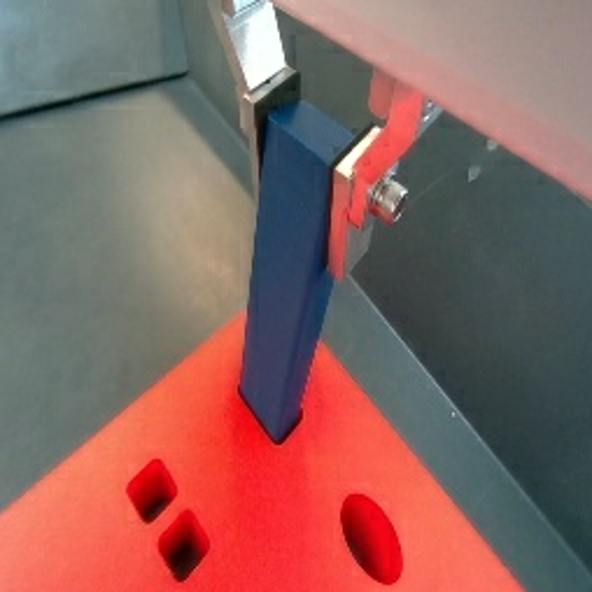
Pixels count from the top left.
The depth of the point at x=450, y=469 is 27.6 cm.
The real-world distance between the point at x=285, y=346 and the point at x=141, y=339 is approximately 14.3 cm.
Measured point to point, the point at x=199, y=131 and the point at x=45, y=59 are 15.0 cm apart.
